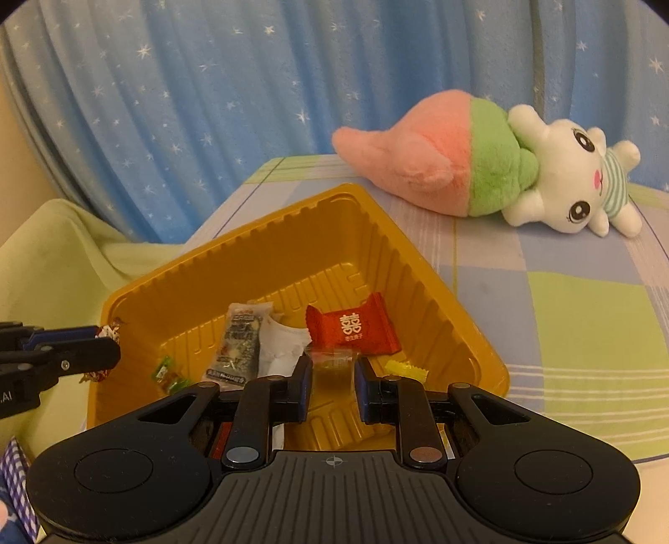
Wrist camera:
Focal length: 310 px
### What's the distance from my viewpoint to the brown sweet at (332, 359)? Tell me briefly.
In camera coordinates, the brown sweet at (332, 359) has a depth of 15 centimetres.

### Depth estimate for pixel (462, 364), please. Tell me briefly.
Along the camera's viewing axis, pixel (462, 364) is 16 centimetres out.

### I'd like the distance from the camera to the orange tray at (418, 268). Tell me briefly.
From the lens, the orange tray at (418, 268) is about 19 centimetres away.

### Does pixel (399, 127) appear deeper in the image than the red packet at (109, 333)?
Yes.

